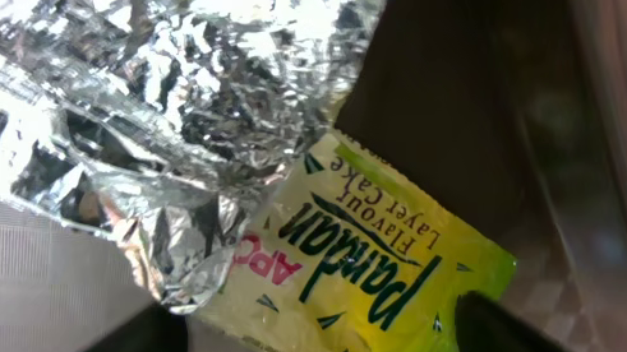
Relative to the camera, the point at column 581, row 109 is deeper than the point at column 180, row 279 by 37 millimetres.
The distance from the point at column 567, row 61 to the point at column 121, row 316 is 134 millimetres.
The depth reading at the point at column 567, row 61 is 109 millimetres.
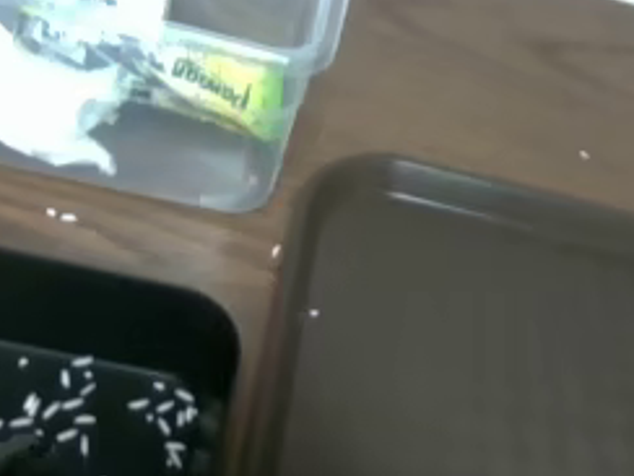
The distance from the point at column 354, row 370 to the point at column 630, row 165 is 238 millimetres.
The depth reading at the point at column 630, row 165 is 483 millimetres.
